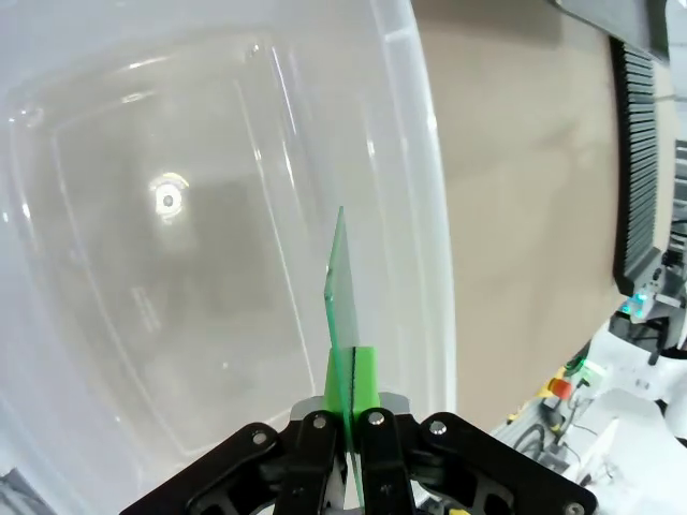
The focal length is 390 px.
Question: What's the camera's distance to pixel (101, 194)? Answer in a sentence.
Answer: I'd say 18.4cm.

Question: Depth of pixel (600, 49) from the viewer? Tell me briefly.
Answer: Looks like 40.1cm.

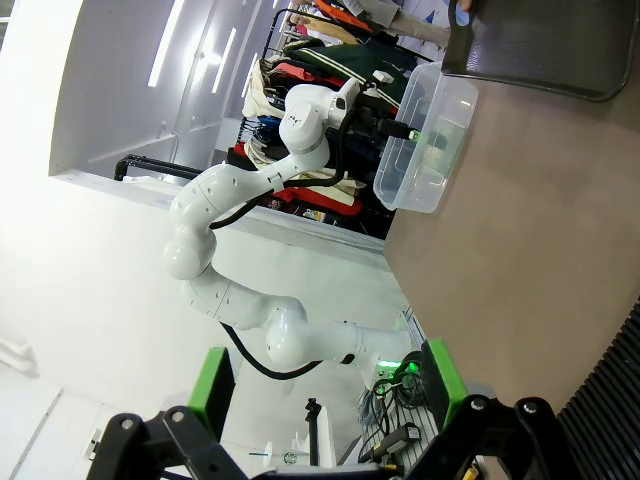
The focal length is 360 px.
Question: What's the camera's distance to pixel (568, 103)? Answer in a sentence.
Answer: I'd say 38.9cm.

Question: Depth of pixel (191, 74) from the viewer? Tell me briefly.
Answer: Looks like 376.6cm.

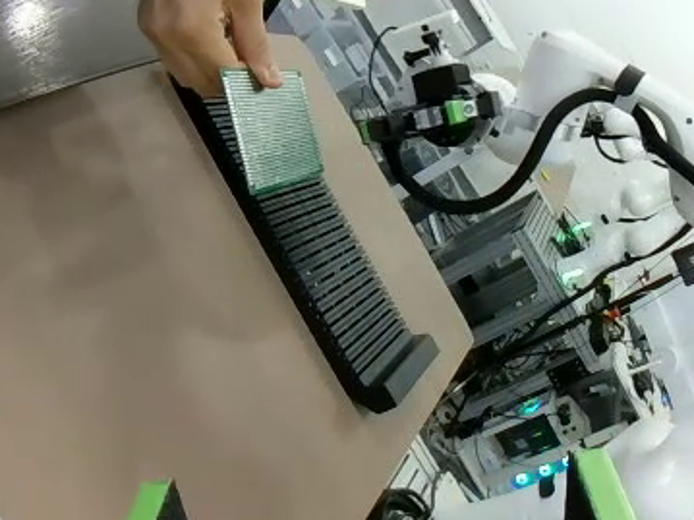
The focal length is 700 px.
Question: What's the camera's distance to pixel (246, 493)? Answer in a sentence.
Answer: I'd say 57.6cm.

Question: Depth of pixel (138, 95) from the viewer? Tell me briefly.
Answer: Looks like 70.3cm.

